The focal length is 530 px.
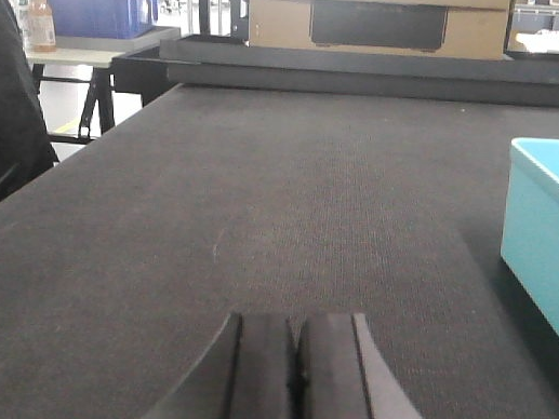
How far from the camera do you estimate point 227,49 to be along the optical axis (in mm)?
969

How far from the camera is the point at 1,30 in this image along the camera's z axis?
926 millimetres

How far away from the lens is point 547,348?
1.123 ft

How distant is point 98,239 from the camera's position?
17.81 inches

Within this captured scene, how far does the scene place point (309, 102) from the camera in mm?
923

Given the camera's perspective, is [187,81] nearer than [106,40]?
Yes

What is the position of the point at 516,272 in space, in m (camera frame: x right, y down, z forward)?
(0.182, 0.049, 0.415)

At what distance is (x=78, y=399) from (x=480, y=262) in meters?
0.31

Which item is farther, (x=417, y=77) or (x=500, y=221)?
(x=417, y=77)

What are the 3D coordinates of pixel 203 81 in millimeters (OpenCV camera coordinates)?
(-142, -240, 1002)

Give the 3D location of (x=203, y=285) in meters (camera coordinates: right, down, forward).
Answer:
(-0.055, 0.055, 0.392)

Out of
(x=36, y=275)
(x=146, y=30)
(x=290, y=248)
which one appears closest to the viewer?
(x=36, y=275)

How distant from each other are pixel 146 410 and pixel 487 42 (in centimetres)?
90.0

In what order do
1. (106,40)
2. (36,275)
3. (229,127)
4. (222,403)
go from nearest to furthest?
(222,403), (36,275), (229,127), (106,40)

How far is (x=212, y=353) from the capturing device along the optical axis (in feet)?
0.31

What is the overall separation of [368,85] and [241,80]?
0.23 meters

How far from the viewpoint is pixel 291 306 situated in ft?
1.22

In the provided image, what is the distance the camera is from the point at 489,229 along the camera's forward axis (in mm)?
494

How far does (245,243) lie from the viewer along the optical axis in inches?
17.88

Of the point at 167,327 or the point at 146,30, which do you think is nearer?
the point at 167,327

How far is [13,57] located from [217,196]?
622 mm

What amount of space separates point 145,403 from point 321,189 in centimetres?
32.7

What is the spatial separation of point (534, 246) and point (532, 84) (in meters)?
0.68
